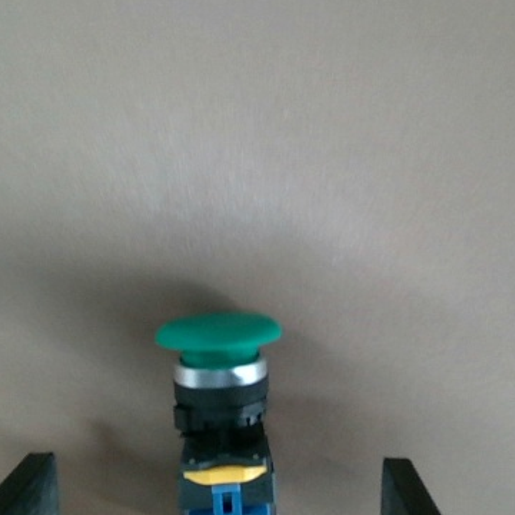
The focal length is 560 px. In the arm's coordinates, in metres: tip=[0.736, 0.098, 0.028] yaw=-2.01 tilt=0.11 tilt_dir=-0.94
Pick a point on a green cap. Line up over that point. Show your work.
Green cap: pixel (218, 339)
Where the gripper would land: (224, 471)
Offset right in the picture: about -0.002 m
Offset up in the picture: about 0.039 m
Picture right, in the arm's axes = (cos(yaw), sin(yaw)) = (cos(-2.01), sin(-2.01)) = (-0.425, -0.905)
Picture up, in the arm's axes = (-sin(yaw), cos(yaw)) = (0.905, -0.425)
Move = offset right * picture right + offset up * picture up = -0.002 * (-0.425, -0.905) + 0.039 * (0.905, -0.425) = (0.036, -0.015) m
Goal = tip + move = (0.736, 0.098) + (0.036, -0.015) = (0.772, 0.083) m
Length of the move = sqrt(0.036^2 + (-0.015)^2) = 0.039 m
Lined up to begin with (within 0.02 m)? 0.039 >= 0.02, so no
